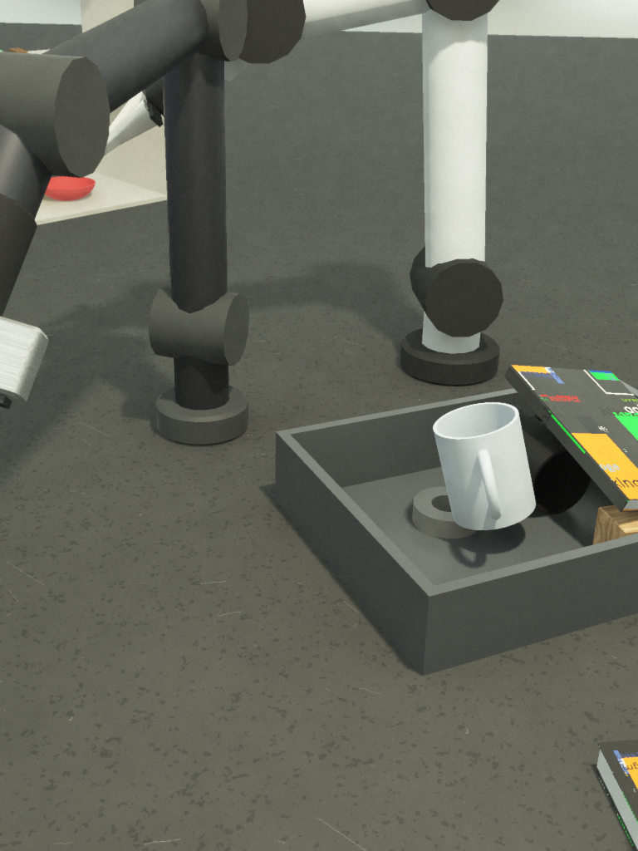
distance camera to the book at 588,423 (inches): 40.2
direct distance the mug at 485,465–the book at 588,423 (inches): 6.4
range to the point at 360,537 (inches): 35.3
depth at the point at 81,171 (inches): 28.9
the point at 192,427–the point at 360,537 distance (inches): 13.0
